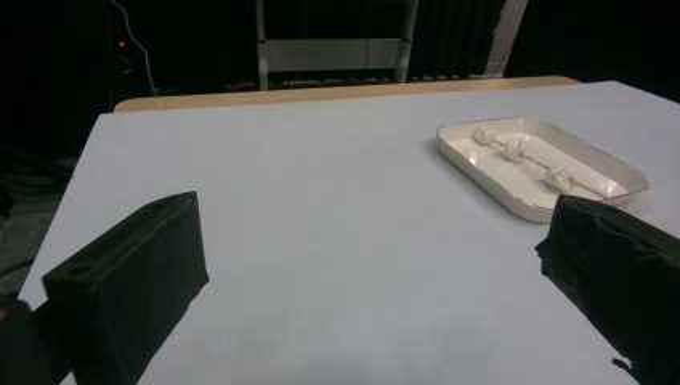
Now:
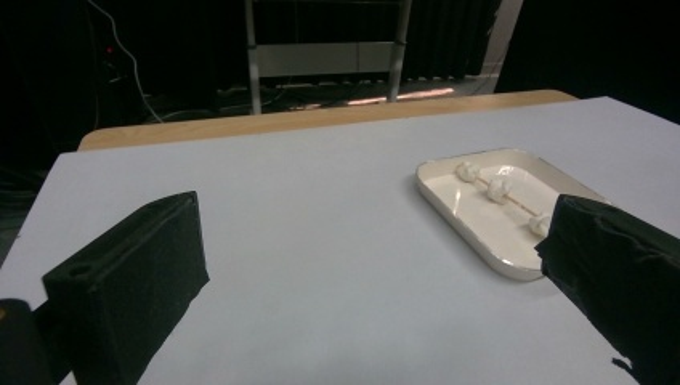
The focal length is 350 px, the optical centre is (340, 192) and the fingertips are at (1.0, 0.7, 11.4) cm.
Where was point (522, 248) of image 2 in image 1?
[538, 195]
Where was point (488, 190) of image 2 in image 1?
[504, 150]
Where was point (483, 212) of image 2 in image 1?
[501, 169]
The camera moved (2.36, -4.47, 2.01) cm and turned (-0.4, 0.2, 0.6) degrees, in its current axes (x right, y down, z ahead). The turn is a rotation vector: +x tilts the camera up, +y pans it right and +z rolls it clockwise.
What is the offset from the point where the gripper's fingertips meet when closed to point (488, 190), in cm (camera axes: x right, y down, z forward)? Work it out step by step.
In image 1: (504, 150)
Lens distortion: small
Without the rotation = (504, 150) rotated by (0.4, -0.2, -0.6) degrees = (502, 146)
Disparity in y = 146 - 190 = -44 px
Pixels from centre = 146 - 192 = -46 px
Depth = (focal length · move down - pixels from centre · move ahead) / disparity = (350 · (-4.47) - (-46) · 2.01) / (-44) = (-1564.5 - (-92.46)) / (-44) = -1472.04 / (-44) = 33.5 cm
Right of the camera = (x - centre x) · depth / focal length = (488 - 340) · 33.5 / 350 = 14.2 cm
Down from the camera = (y - centre y) · depth / focal length = (190 - 192) · 33.5 / 350 = -0.2 cm
From the fingertips = (right, down, depth) - fingertips = (14.2, -0.2, 33.5) - (1.0, 0.7, 11.4) = (13.2, -0.9, 22.1) cm
Would closing now pinch that exact spot? no
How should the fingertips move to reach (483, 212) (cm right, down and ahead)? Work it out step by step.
In image 1: (501, 169)
Lens distortion: small
Without the rotation = (501, 169) rotated by (0.4, -0.2, -0.6) degrees = (499, 165)
Disparity in y = 165 - 212 = -47 px
Pixels from centre = 165 - 192 = -27 px
Depth = (focal length · move down - pixels from centre · move ahead) / disparity = (350 · (-4.47) - (-27) · 2.01) / (-47) = (-1564.5 - (-54.27)) / (-47) = -1510.23 / (-47) = 32.1 cm
Right of the camera = (x - centre x) · depth / focal length = (483 - 340) · 32.1 / 350 = 13.1 cm
Down from the camera = (y - centre y) · depth / focal length = (212 - 192) · 32.1 / 350 = 1.8 cm
From the fingertips = (right, down, depth) - fingertips = (13.1, 1.8, 32.1) - (1.0, 0.7, 11.4) = (12.1, 1.1, 20.7) cm
Would closing now pinch that exact spot? no
